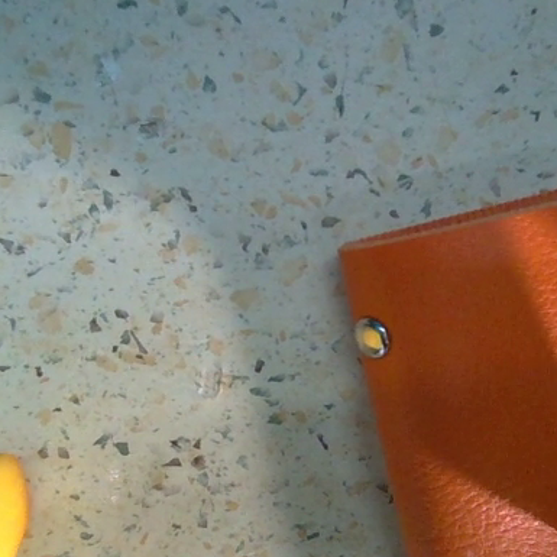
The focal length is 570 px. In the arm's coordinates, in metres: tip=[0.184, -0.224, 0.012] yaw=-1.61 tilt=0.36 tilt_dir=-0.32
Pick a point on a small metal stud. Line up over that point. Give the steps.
Small metal stud: at (372, 337)
Going straight down, the gripper lands at: (300, 476)
Error right in the picture ≈ 0.010 m
Error up in the picture ≈ 0.027 m
Picture right, in the arm's axes = (cos(yaw), sin(yaw)) = (cos(-1.61), sin(-1.61)) = (-0.039, -0.999)
Picture up, in the arm's axes = (-sin(yaw), cos(yaw)) = (0.999, -0.039)
Move = error right × picture right + error up × picture up = 0.010 × (-0.039, -0.999) + 0.027 × (0.999, -0.039) = (0.027, -0.011) m
New position = tip + move = (0.184, -0.224) + (0.027, -0.011) = (0.211, -0.235) m
Distance to move = √(0.027² + (-0.011)²) = 0.029 m
Already lined up (within 0.02 m)? 0.029 ≥ 0.02, so no
